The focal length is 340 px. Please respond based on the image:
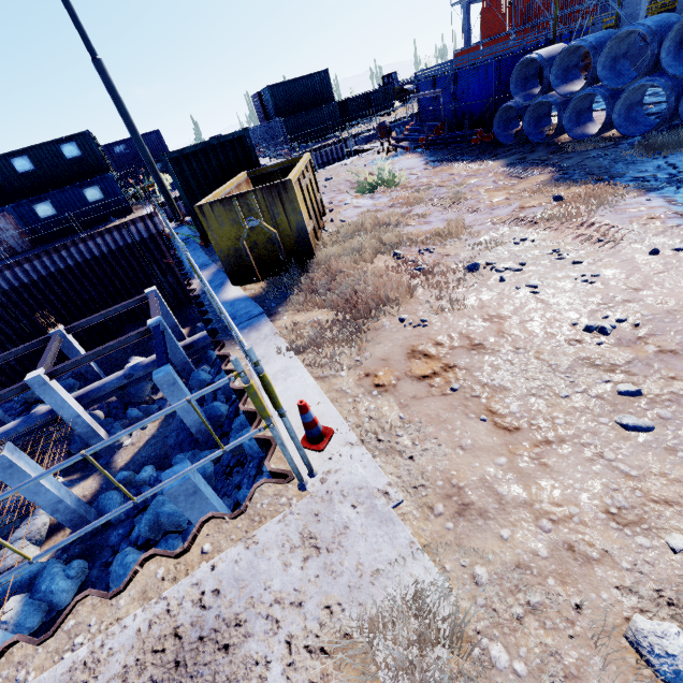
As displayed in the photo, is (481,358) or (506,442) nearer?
(506,442)

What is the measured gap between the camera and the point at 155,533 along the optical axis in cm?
1087

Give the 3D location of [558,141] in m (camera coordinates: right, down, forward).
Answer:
(6.33, -5.83, 10.01)

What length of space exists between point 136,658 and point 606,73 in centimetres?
1345

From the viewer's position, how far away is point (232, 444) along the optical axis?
95.2 inches

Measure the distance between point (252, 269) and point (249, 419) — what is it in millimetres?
3704

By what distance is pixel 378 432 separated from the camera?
10.5ft

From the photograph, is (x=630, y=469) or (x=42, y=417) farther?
(x=42, y=417)

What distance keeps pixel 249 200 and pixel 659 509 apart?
6.47 meters

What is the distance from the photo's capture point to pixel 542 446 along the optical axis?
2.66 m

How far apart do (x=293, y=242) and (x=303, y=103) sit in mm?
32089

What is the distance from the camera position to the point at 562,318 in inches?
150

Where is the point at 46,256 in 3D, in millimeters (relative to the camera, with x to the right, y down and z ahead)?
(-17342, -5023, 20221)

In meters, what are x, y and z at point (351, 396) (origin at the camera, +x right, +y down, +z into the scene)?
(0.11, 0.59, 3.67)

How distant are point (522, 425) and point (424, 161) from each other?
41.5ft

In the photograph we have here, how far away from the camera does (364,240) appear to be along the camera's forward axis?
6996mm

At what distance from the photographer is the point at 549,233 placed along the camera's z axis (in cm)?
575

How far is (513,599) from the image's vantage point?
1.93 metres

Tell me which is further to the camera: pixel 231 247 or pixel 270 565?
pixel 231 247

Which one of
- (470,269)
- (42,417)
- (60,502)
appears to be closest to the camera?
(470,269)

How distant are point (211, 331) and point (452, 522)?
15.8 ft

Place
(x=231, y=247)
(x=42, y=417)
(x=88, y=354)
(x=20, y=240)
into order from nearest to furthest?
(x=231, y=247) < (x=88, y=354) < (x=42, y=417) < (x=20, y=240)

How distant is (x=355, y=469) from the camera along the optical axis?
2904 mm
